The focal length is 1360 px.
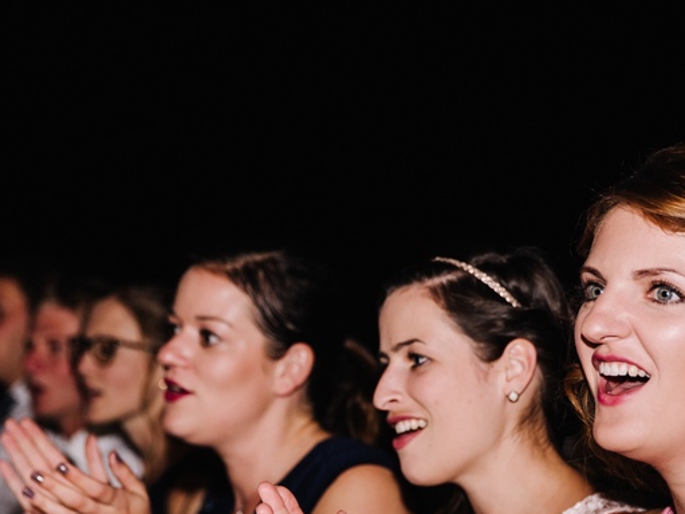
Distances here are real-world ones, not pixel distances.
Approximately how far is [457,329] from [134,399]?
174 centimetres

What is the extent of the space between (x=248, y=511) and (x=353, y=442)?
293 mm

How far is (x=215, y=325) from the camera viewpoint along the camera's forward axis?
110 inches

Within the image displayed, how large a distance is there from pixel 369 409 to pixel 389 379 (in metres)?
0.57

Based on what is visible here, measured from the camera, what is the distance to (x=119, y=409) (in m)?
3.87

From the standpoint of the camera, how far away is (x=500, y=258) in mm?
2457

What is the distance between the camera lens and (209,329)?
279 cm

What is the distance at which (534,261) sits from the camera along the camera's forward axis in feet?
8.16

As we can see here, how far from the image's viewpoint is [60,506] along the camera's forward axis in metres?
2.22

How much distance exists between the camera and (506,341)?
2379 millimetres

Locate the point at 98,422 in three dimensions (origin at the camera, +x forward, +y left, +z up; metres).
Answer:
(3.91, 0.71, -0.48)

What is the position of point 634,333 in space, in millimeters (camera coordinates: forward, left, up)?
(1697, -354, -94)

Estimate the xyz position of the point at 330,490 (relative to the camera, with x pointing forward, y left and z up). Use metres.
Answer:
(2.58, 0.02, -0.44)

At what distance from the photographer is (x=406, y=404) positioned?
7.69ft

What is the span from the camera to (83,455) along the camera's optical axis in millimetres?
4085
